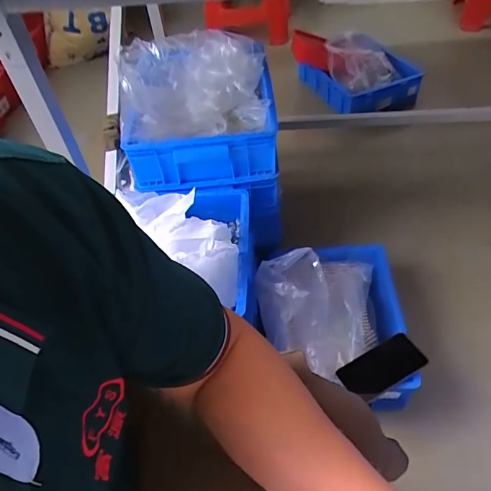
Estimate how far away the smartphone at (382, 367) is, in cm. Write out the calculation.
Edges: (346, 389), (416, 346)
True size across the view ≈ 15.2 cm
Size in pixels = sqrt((416 - 346)^2 + (389 - 346)^2) = 82 px
Focal length ≈ 420 px
Depth = focal length * true size / size in pixels = 420 * 15.2 / 82 = 77.9 cm
